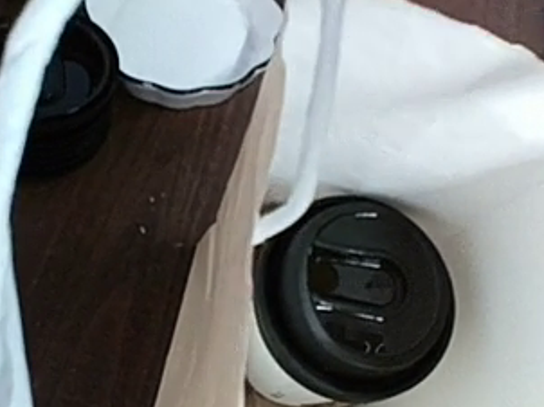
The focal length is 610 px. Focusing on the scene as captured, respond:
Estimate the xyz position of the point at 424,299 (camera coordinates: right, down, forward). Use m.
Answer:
(0.063, 0.038, 0.242)

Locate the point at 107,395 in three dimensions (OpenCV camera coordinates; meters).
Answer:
(-0.099, 0.116, 0.345)

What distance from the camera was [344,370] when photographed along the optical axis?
22.5 centimetres

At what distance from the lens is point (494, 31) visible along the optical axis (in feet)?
1.682

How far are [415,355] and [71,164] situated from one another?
242mm

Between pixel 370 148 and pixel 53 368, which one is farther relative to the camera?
pixel 53 368

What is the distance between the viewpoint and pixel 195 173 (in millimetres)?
405

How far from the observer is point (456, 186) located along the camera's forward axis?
0.239 metres

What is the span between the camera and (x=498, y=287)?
238mm

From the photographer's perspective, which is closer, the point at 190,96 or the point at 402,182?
the point at 402,182

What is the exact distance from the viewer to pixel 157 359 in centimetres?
35.8

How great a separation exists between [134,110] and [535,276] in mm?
289

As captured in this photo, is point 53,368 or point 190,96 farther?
point 190,96

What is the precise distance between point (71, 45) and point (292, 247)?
20.3 cm

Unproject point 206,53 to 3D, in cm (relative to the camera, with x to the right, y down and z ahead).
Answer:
(-4.6, -10.8, 42.6)

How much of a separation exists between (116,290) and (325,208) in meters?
0.175

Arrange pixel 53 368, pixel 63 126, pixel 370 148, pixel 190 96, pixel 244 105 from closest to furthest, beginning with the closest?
1. pixel 370 148
2. pixel 63 126
3. pixel 53 368
4. pixel 190 96
5. pixel 244 105

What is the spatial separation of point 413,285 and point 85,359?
211mm

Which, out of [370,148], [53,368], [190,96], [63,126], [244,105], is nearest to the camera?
[370,148]

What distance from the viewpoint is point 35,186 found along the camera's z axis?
378mm

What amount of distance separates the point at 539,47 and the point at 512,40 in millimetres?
31

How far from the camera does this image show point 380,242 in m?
0.248

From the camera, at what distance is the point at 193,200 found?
0.398 meters
